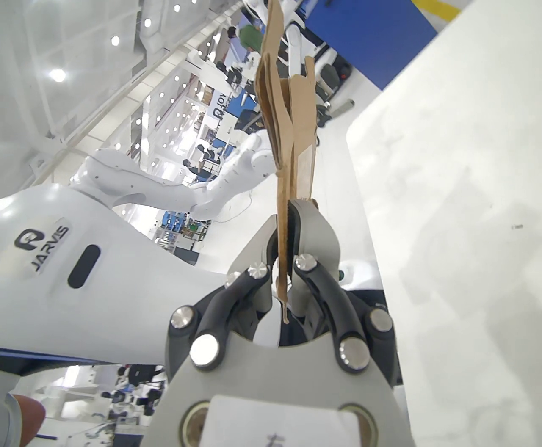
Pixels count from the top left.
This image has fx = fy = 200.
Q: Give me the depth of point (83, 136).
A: Its depth is about 453.6 cm.
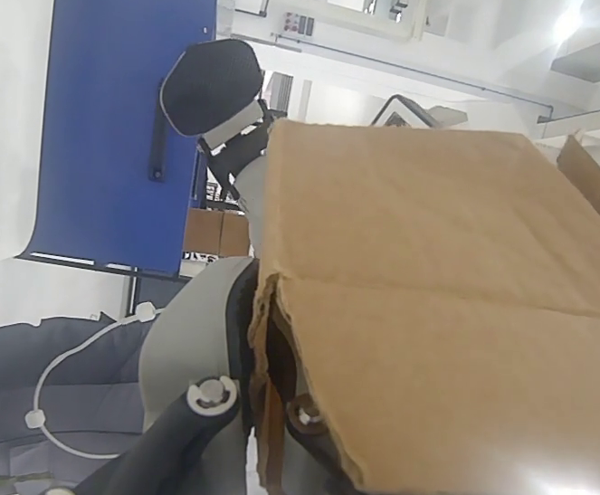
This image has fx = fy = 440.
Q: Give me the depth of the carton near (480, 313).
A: Its depth is about 10.2 cm.
